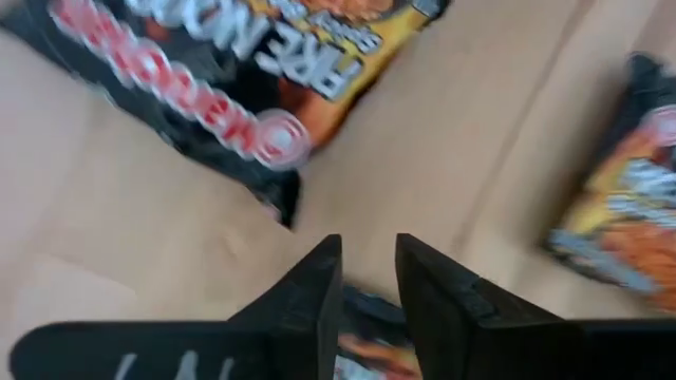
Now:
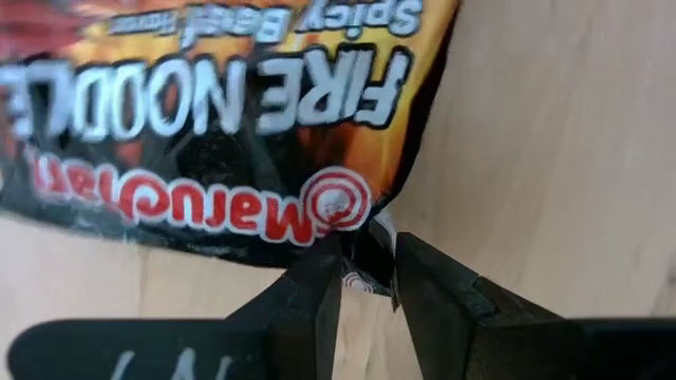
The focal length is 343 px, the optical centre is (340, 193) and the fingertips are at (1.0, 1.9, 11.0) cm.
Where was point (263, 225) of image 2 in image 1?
[223, 128]
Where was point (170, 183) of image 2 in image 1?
[173, 66]
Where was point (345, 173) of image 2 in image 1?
[296, 123]
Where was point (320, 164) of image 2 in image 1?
[283, 106]
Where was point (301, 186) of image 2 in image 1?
[262, 111]
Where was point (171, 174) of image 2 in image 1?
[176, 60]
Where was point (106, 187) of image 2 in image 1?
[120, 42]
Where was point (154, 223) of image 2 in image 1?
[145, 91]
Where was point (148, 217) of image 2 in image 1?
[142, 85]
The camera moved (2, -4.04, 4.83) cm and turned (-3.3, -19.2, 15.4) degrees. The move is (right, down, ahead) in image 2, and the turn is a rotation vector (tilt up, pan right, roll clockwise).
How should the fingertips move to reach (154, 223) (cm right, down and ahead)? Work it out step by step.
Match in image 1: (145, 91)
Lens distortion: small
Corrected for the turn = (145, 91) rotated by (3.3, 19.2, -15.4) degrees = (255, 119)
Disparity in y = 119 - 223 = -104 px
Pixels from centre = 119 - 193 = -74 px
Depth = (focal length * move down - pixels from centre * move ahead) / disparity = (343 * (-4.04) - (-74) * 4.83) / (-104) = (-1385.72 - (-357.42)) / (-104) = -1028.3 / (-104) = 9.9 cm
Right of the camera = (x - centre x) * depth / focal length = (154 - 340) * 9.9 / 343 = -5.4 cm
Down from the camera = (y - centre y) * depth / focal length = (223 - 193) * 9.9 / 343 = 0.9 cm
From the fingertips = (right, down, depth) - fingertips = (-5.4, 0.9, 9.9) - (1.0, 1.9, 11.0) = (-6.4, -1.0, -1.1) cm
Is that point where the fingertips would close? no
